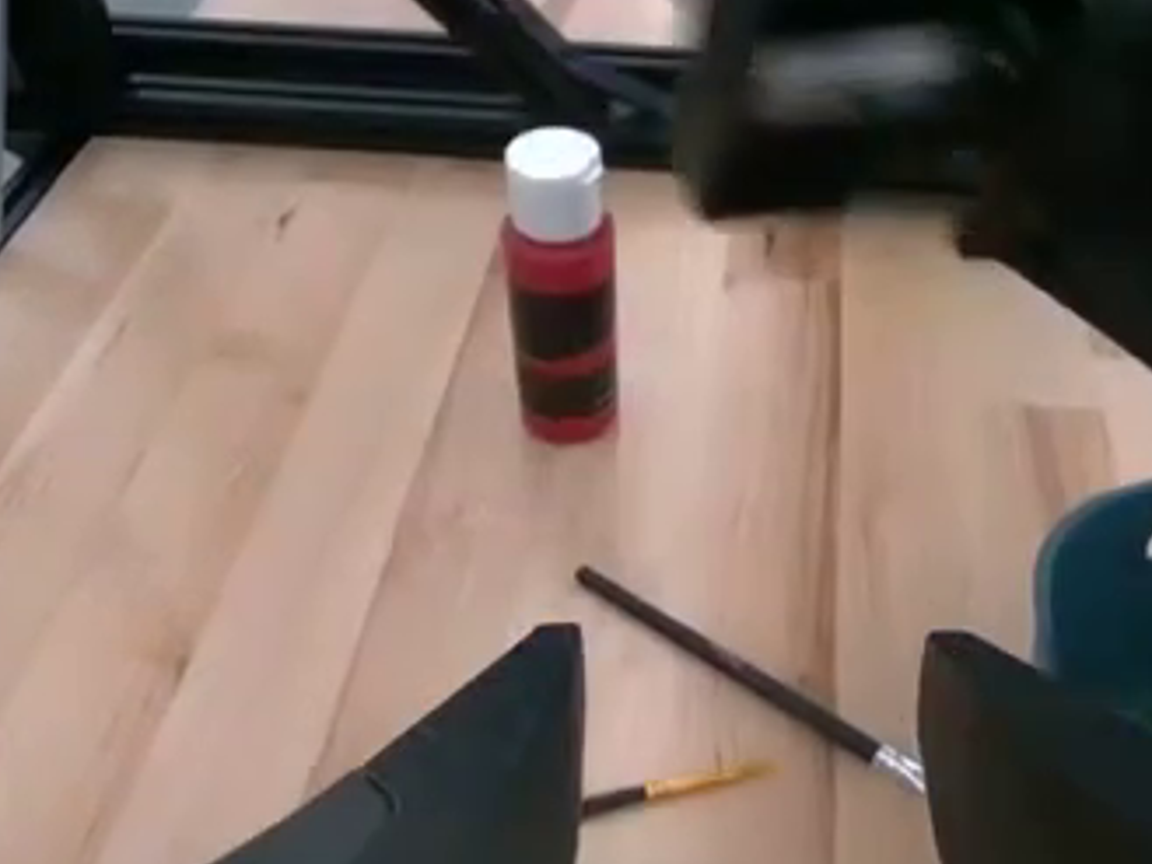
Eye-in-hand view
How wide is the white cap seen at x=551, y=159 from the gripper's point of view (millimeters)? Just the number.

26

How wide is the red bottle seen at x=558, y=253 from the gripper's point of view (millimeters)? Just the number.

31

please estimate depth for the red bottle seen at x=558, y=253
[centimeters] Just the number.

32.7

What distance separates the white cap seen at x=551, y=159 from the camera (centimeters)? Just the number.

32.0

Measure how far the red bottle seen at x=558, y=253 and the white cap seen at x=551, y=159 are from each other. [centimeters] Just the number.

2.6

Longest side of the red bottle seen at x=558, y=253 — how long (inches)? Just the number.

3.8

